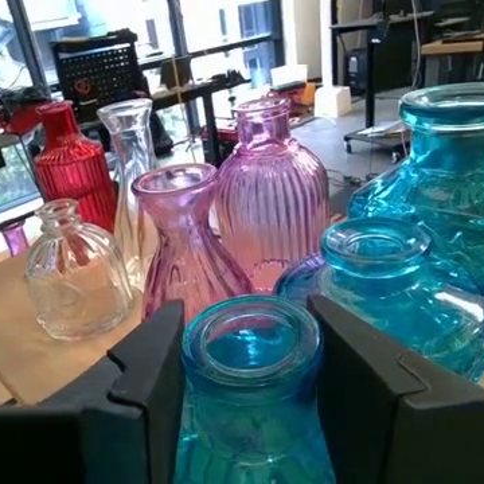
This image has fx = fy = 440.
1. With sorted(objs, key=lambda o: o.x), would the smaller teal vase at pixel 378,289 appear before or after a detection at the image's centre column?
After
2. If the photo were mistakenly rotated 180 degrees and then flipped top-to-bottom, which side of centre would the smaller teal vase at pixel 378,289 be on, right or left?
Left
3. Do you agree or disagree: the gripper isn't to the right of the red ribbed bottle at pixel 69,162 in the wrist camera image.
Disagree
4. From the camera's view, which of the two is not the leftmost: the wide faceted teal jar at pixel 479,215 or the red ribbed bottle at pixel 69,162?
The wide faceted teal jar
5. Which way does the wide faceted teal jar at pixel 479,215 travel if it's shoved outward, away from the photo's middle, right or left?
Right
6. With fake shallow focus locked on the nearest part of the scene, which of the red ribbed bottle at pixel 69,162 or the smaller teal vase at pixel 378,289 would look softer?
The red ribbed bottle
